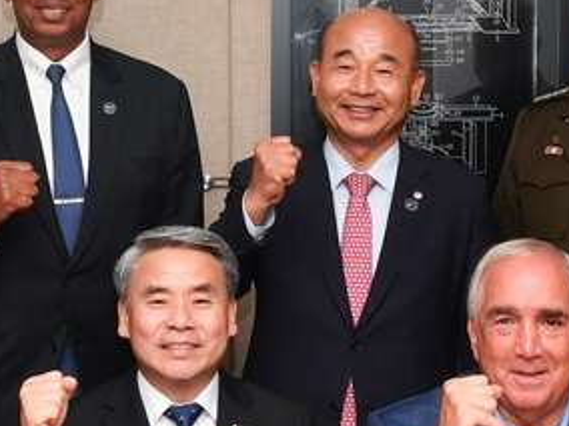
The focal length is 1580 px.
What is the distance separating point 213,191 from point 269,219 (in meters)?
1.03

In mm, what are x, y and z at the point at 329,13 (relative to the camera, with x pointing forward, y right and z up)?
(4064, 113, 512)

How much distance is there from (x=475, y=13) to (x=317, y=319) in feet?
4.21

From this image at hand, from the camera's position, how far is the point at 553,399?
2.56 meters

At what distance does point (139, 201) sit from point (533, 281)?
3.50ft

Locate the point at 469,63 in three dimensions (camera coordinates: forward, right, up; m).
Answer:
(4.10, 0.47, 0.39)

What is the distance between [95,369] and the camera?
331 centimetres

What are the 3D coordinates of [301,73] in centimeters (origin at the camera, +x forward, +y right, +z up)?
(404, 4, 36)

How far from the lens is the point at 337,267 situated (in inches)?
124

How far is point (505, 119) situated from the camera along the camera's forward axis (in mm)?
4110

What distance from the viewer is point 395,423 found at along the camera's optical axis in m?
2.62

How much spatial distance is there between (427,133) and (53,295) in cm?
124

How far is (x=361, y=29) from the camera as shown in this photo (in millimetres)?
3133

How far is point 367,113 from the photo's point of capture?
3141 mm

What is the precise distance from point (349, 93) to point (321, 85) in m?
0.08

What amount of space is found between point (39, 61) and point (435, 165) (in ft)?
2.92

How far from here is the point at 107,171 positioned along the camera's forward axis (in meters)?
3.35

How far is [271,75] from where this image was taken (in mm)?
4065
